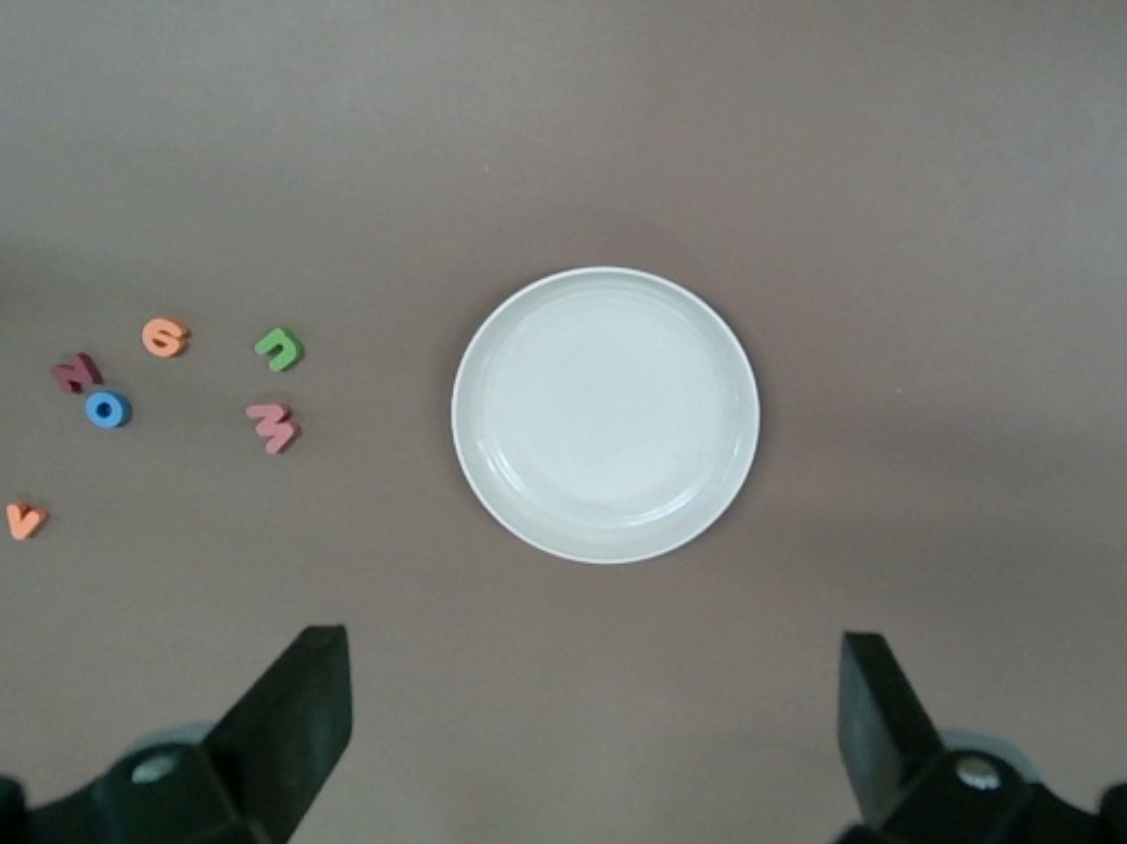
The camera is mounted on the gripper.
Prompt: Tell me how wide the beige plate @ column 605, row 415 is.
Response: approximately 20.1 centimetres

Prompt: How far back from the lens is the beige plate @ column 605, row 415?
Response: approximately 56.3 centimetres

